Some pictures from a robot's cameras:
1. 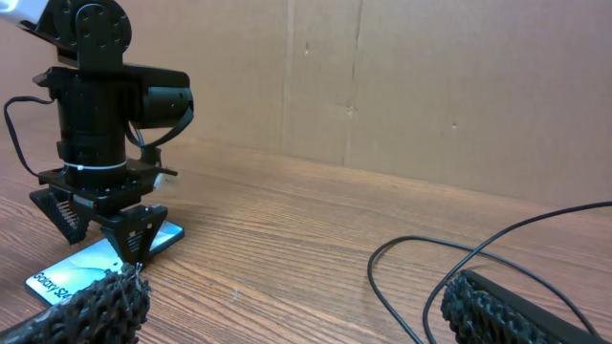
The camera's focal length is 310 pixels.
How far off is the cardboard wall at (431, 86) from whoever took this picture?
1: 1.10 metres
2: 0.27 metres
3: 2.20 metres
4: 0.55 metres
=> 4
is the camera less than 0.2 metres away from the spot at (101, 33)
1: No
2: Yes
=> 1
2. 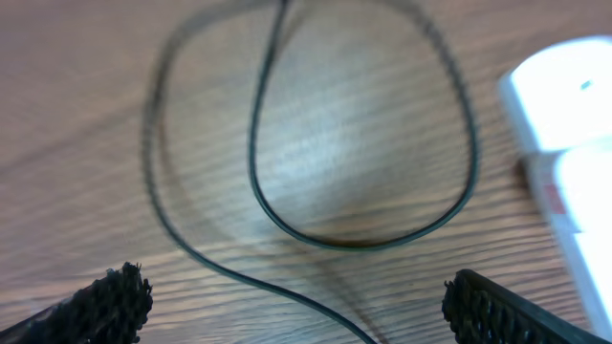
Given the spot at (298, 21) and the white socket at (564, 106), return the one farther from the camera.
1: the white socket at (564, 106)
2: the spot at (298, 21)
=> 2
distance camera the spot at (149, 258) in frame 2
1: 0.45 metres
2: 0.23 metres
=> 2
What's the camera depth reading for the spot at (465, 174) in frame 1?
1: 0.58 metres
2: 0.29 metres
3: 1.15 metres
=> 1
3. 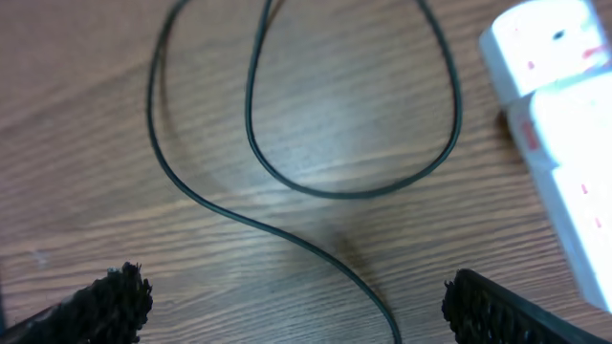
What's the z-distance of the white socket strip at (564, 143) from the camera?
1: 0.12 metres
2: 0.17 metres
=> 2
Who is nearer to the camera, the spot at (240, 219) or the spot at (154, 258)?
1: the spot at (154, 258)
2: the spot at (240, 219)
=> 2
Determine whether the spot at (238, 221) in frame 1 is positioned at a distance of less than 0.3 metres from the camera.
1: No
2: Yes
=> 1
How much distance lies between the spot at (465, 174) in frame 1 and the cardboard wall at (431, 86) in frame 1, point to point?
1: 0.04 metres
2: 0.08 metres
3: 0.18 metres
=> 3
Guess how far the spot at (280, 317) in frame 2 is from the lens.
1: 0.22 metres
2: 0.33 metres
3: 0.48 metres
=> 1
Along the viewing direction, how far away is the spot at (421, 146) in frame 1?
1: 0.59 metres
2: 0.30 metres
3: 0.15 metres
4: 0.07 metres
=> 1
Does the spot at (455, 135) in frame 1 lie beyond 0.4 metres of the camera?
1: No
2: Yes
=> 2
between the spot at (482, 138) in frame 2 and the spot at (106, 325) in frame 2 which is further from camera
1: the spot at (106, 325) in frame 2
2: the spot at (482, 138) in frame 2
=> 2
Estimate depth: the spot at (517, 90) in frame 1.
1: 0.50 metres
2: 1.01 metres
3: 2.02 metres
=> 1
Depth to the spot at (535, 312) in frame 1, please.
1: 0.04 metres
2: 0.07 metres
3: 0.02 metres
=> 2
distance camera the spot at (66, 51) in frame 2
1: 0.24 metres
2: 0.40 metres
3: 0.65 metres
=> 1
